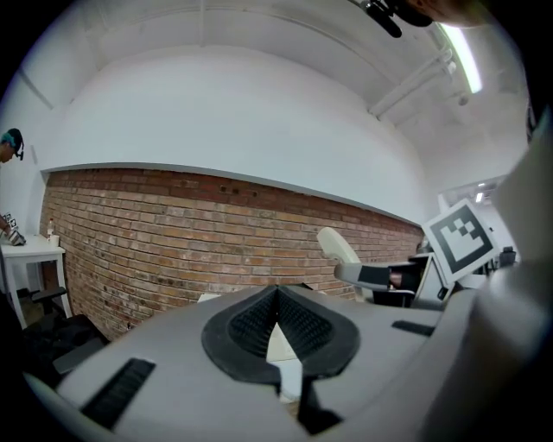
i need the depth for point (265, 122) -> 730 mm
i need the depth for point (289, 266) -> 830 mm
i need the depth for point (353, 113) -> 1094 mm
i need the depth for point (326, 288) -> 898 mm
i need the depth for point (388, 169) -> 1145 mm
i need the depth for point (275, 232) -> 827 mm
